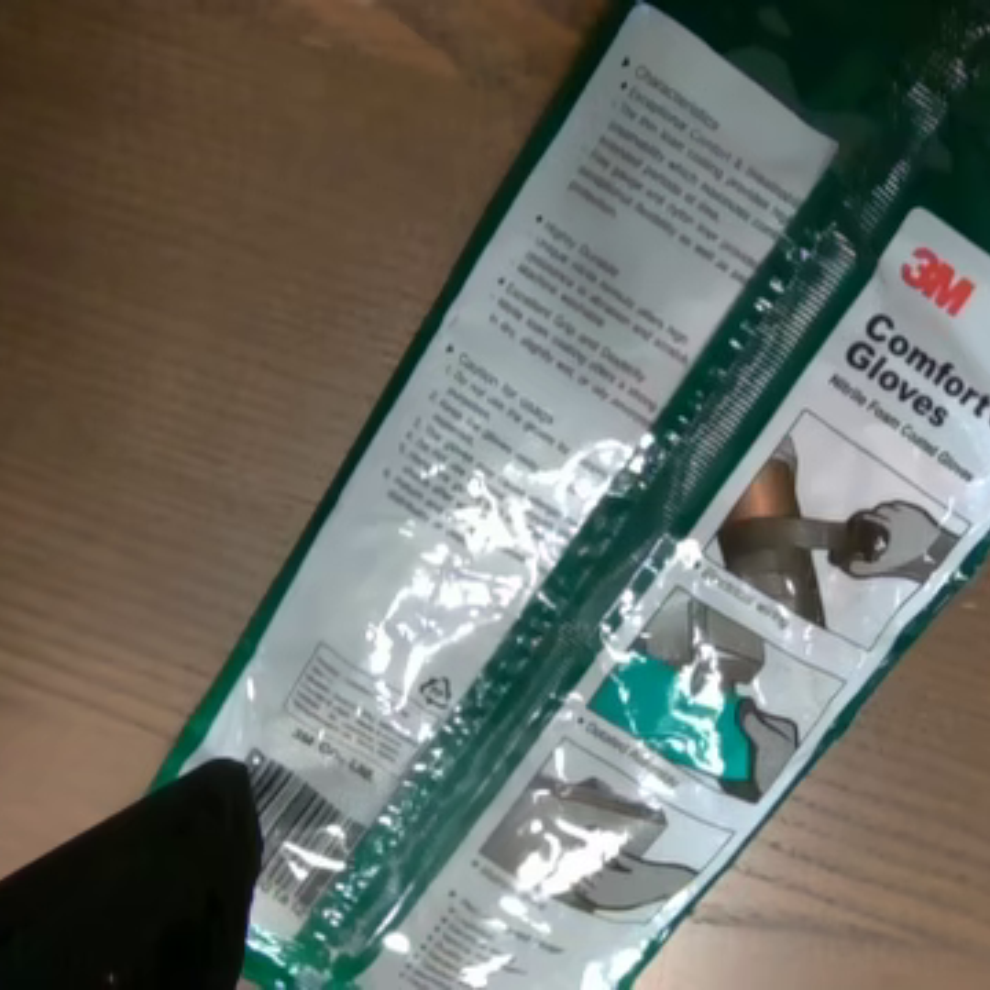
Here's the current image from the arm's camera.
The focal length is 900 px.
[request] Which side of the image centre is crowded by the package, left or right?
[reply] right
[request] If I nudge the barcode closer to the package, which way does it travel in the photo, left or right?
[reply] right
[request] Which way should the camera turn, right or left, for the barcode to still be visible after whatever is at the centre of the current view has left the frame?
[reply] left
